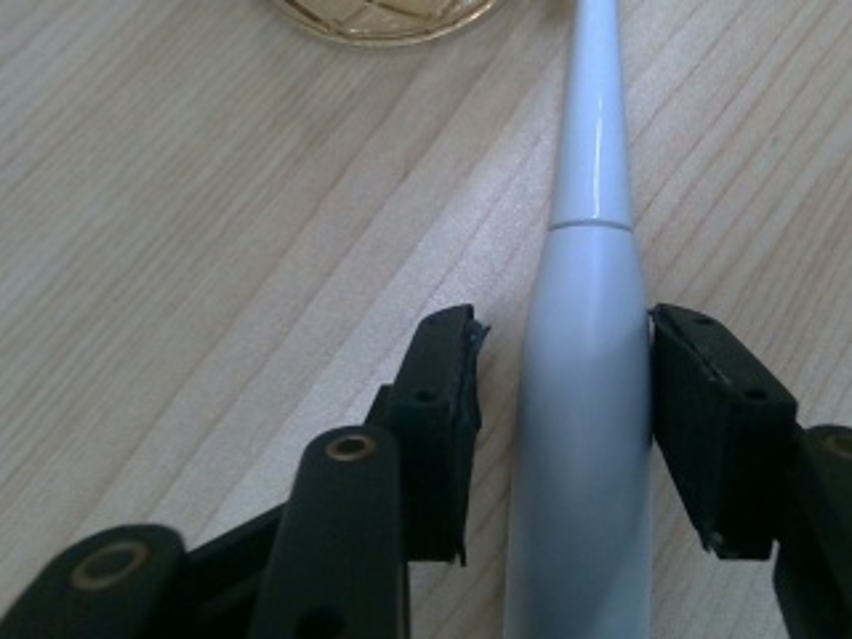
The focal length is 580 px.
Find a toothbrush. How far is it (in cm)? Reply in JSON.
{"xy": [587, 334], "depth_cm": 8.7}
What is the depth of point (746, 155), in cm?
12.0
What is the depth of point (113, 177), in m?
0.122
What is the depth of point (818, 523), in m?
0.061
